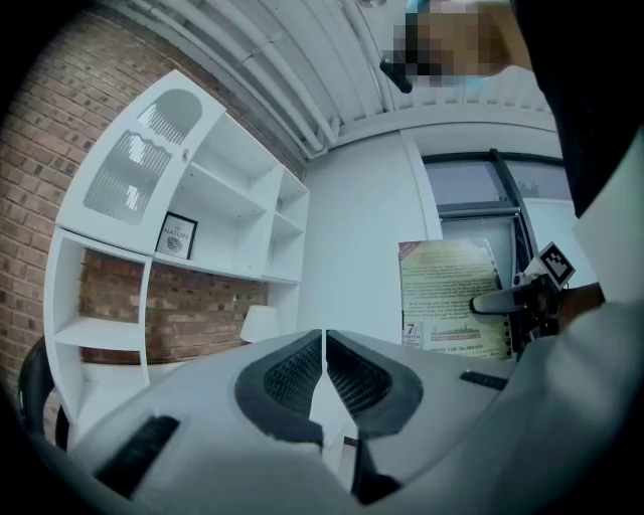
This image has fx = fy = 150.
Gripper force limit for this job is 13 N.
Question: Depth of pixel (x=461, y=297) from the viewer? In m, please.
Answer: approximately 0.181 m

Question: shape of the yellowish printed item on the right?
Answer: It's rectangular and looks flat.

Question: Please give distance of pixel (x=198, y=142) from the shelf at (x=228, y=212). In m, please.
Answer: approximately 0.373 m

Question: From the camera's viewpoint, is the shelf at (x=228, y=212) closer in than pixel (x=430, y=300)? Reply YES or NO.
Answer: NO

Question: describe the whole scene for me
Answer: A gripper points into a room with a brick wall on the left, a white shelving unit against it and exposed white pipes on the ceiling. A second gripper on the right is at a yellowish printed item, with a window behind it. The shelves are mostly empty apart from a small dark-framed item.

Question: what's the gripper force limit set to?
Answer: 13 N

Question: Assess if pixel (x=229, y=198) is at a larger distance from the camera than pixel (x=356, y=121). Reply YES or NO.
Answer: NO

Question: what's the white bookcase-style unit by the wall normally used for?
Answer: It's normally used for storing and displaying things like books and decorations.

